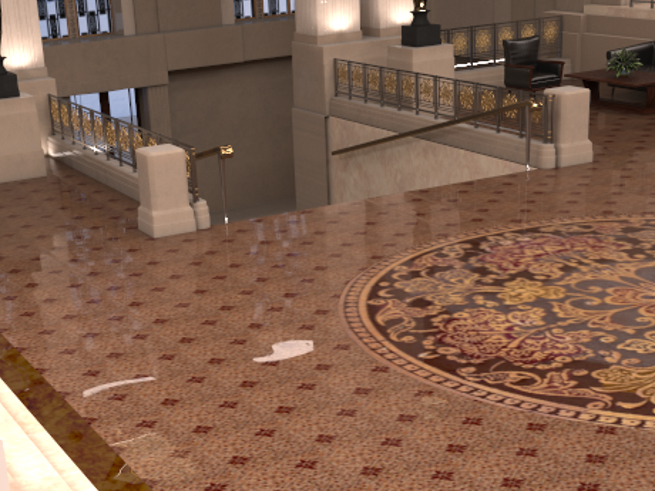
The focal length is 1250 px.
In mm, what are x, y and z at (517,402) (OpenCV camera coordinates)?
(1191, 982, 7881)

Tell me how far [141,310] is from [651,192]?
18.8 feet

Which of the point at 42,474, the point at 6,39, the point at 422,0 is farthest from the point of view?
the point at 422,0

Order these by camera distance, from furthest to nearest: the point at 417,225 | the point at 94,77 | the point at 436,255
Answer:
the point at 94,77 → the point at 417,225 → the point at 436,255

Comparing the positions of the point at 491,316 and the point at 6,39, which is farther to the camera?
the point at 6,39

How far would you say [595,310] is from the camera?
954 centimetres

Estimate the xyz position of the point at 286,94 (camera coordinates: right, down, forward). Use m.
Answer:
(-0.85, -3.05, 26.42)

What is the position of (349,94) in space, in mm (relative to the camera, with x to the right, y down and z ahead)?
(298, -2096, 18205)

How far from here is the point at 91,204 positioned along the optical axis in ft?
45.3

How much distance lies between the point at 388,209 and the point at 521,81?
670cm

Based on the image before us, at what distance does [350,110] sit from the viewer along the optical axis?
18.1 metres

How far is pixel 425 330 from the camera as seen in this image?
9271 millimetres

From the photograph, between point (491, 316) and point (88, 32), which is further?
point (88, 32)

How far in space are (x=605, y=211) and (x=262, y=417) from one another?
5.74 metres

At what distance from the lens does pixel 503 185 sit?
13696 millimetres

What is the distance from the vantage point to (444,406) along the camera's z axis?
784 centimetres

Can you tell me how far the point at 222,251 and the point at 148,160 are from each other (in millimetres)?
1216

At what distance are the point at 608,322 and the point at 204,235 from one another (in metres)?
4.44

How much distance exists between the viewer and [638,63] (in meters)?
17.6

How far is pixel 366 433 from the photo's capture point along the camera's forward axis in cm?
747

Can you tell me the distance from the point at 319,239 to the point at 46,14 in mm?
13880

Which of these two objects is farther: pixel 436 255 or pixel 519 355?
pixel 436 255

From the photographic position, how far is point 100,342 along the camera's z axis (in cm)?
930
